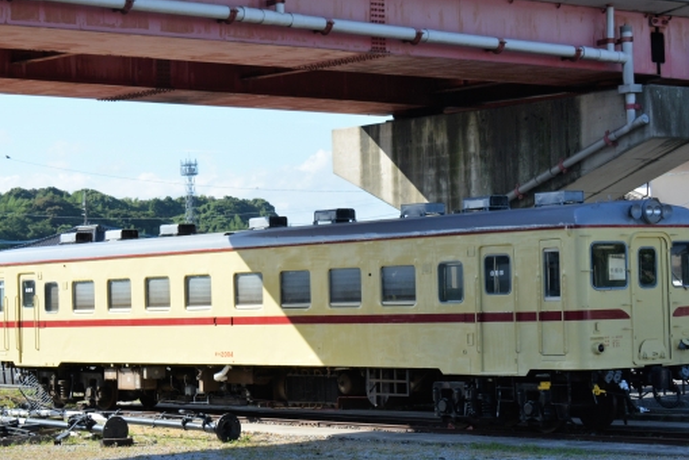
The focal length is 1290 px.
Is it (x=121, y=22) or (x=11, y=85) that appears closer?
(x=121, y=22)

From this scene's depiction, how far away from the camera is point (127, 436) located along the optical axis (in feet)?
60.9

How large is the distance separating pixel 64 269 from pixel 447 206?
319 inches

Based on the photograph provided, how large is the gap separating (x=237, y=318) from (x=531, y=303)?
587cm

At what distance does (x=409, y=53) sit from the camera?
69.7 ft

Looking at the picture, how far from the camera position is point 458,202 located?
27.2 metres

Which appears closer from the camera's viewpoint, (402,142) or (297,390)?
(297,390)

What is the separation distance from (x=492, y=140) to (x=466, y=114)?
925 mm

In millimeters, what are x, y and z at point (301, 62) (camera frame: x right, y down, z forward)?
(-724, -2795, 21508)

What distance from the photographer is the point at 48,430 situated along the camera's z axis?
19.4 meters

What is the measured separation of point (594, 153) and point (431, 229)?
7044mm

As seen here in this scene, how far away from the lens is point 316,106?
2648 cm

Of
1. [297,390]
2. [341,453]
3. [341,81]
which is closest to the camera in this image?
[341,453]

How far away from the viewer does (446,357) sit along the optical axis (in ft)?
61.6

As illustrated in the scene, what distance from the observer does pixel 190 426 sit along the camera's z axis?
739 inches

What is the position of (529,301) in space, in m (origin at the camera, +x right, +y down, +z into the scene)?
(2.57, 0.98, 17.83)

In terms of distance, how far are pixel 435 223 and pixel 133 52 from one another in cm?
538

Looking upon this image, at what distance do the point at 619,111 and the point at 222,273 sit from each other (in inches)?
324

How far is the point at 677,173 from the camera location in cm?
5331

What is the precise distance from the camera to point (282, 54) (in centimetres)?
2062

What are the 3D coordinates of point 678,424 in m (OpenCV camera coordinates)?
(5.27, 3.06, 20.28)

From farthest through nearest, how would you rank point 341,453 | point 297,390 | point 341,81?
point 341,81, point 297,390, point 341,453
